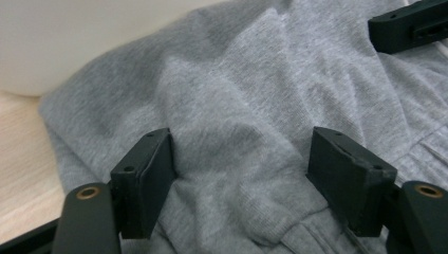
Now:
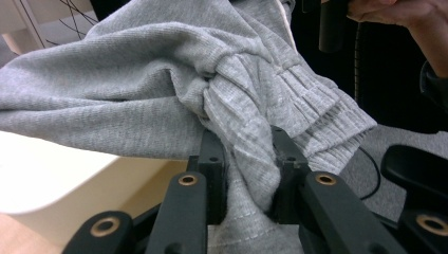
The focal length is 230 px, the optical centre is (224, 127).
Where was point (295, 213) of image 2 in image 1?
on the gripper
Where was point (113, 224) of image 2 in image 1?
on the gripper
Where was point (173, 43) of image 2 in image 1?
moved
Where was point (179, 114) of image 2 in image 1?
out of view
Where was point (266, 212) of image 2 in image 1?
moved
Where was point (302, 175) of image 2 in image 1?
on the gripper
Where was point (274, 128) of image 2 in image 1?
out of view
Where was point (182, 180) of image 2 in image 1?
on the gripper
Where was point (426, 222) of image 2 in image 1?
on the gripper
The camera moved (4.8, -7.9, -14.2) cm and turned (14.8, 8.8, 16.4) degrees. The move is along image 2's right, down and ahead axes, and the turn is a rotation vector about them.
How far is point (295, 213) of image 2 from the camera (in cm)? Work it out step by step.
Match in image 1: it moves with the camera, so can't triangulate
Depth by eye ≈ 7.9 cm
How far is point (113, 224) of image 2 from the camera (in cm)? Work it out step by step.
Match in image 1: it moves with the camera, so can't triangulate
Depth by eye ≈ 5.8 cm
